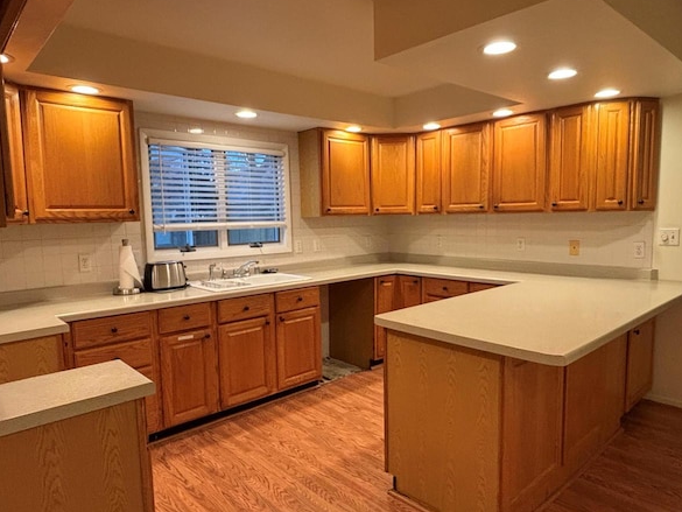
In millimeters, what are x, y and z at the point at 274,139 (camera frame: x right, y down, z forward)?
(-568, -995, 3985)

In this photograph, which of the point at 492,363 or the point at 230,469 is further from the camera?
the point at 230,469

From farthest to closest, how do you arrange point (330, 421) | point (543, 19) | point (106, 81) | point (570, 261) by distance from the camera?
point (570, 261) > point (330, 421) > point (106, 81) > point (543, 19)

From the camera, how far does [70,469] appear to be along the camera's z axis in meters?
1.15

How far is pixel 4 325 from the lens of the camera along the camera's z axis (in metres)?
2.24

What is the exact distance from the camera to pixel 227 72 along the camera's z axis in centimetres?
296

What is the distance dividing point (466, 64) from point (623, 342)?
6.12 feet

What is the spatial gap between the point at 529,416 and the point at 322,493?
3.50ft

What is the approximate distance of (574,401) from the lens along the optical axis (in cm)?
231

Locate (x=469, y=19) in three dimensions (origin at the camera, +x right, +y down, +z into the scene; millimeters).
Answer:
(482, -890, 1772)

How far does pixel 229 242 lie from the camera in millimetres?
3794

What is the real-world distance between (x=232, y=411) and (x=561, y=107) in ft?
10.3

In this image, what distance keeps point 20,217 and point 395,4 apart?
2172 millimetres

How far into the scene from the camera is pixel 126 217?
284 cm

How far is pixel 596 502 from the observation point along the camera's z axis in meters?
2.20

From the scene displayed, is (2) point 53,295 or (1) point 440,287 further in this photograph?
(1) point 440,287

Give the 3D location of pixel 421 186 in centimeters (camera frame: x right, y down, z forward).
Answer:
(73, -63, 424)

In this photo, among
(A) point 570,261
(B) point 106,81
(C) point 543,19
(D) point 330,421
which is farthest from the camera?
(A) point 570,261

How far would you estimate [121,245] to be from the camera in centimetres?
312

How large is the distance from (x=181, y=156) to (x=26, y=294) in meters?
1.37

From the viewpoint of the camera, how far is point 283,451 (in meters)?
2.70

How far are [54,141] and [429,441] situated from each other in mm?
2516
